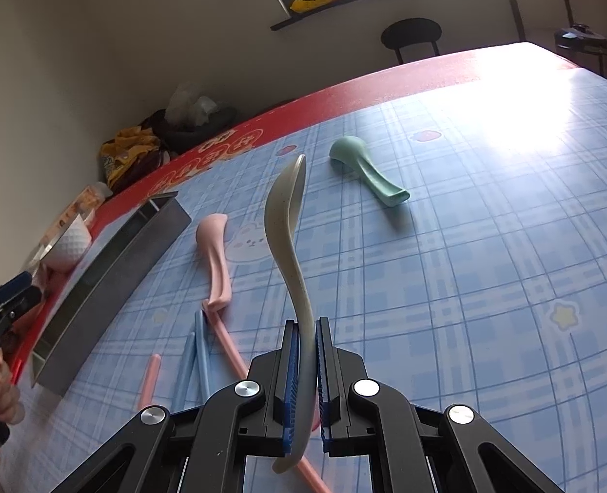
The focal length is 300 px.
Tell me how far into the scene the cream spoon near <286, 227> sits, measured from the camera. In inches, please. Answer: 5.1 inches
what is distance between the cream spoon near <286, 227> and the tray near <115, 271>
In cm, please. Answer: 24.2 centimetres
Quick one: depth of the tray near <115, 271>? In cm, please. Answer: 27.4 centimetres
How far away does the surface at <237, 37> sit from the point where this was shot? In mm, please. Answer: 1043 millimetres
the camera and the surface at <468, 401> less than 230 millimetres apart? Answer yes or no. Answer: Yes
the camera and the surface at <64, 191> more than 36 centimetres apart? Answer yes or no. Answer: Yes
